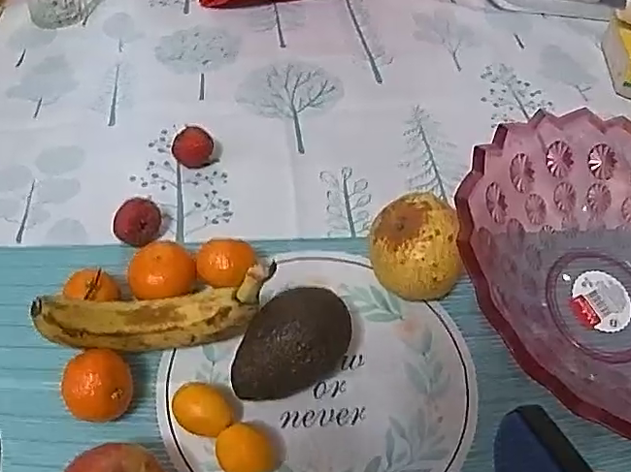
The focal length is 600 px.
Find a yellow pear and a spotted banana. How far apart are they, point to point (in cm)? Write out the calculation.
Yellow pear: at (415, 245), depth ≈ 36.5 cm
Spotted banana: at (148, 318), depth ≈ 36.1 cm
Gap in the image plane ≈ 17.2 cm
Depth gap = 36.5 − 36.1 = 0.4 cm
Distance = √(gap in the image plane² + depth gap²) = √(17.2² + 0.4²) = 17.2 cm
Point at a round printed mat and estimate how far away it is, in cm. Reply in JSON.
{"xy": [322, 400], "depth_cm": 36.0}
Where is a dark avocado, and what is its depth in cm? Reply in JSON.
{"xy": [293, 342], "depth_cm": 33.4}
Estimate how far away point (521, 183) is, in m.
0.41
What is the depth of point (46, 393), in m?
0.37
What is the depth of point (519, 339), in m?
0.30
